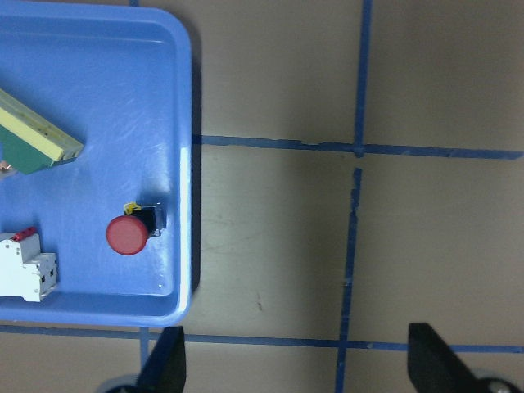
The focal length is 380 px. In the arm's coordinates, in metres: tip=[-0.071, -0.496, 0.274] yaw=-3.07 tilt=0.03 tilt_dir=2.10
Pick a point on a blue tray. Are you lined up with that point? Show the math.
Blue tray: pixel (104, 71)
Where the gripper would land: (273, 214)
Gap right in the image ≈ -0.175 m
Gap up in the image ≈ 0.159 m
Image right, in the arm's axes = (cos(yaw), sin(yaw)) = (cos(-3.07), sin(-3.07)) = (-0.997, -0.072)
Image up, in the arm's axes = (-sin(yaw), cos(yaw)) = (0.072, -0.997)
Move = gap right × image right + gap up × image up = -0.175 × (-0.997, -0.072) + 0.159 × (0.072, -0.997) = (0.186, -0.146) m
Target = tip + move = (-0.071, -0.496) + (0.186, -0.146) = (0.115, -0.642) m
Length of the move = √(0.186² + (-0.146)²) = 0.236 m
Lined up (within 0.02 m)? 0.236 ≥ 0.02, so no
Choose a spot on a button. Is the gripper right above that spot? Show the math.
Button: pixel (126, 233)
Where the gripper would land: (273, 214)
Gap right in the image ≈ -0.139 m
Gap up in the image ≈ -0.001 m
Image right, in the arm's axes = (cos(yaw), sin(yaw)) = (cos(-3.07), sin(-3.07)) = (-0.997, -0.072)
Image up, in the arm's axes = (-sin(yaw), cos(yaw)) = (0.072, -0.997)
Move = gap right × image right + gap up × image up = -0.139 × (-0.997, -0.072) + (-0.001) × (0.072, -0.997) = (0.139, 0.011) m
Target = tip + move = (-0.071, -0.496) + (0.139, 0.011) = (0.068, -0.485) m
Length of the move = √(0.139² + 0.011²) = 0.139 m
Lined up (within 0.02 m)? 0.139 ≥ 0.02, so no
